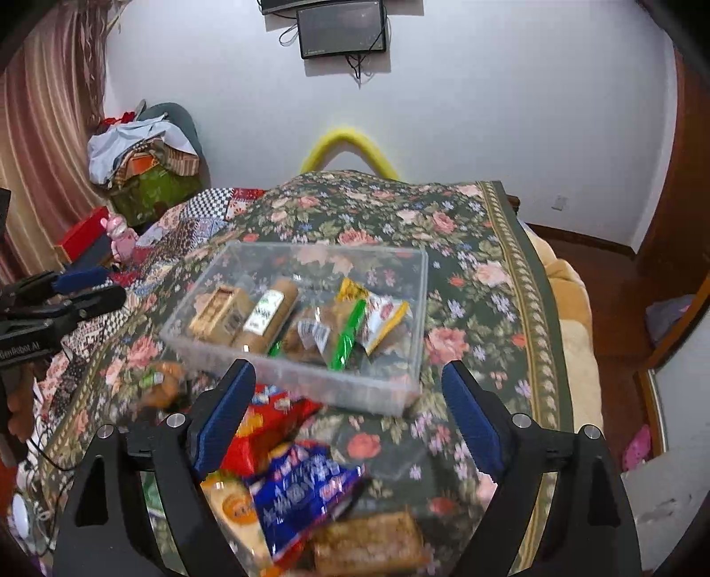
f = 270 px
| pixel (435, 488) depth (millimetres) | 174 |
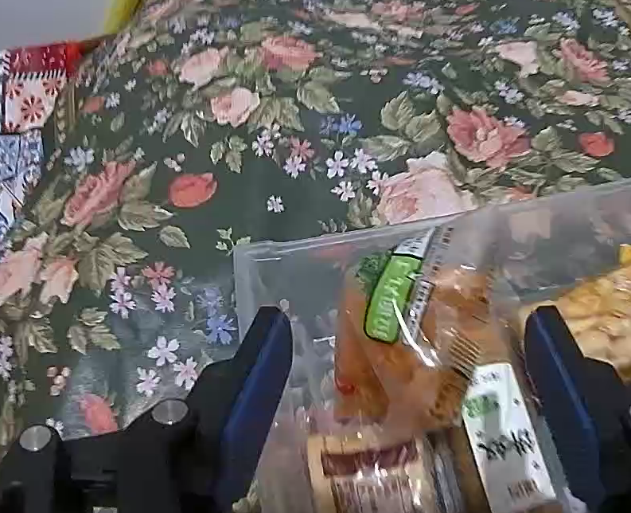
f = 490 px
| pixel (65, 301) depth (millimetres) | 238 |
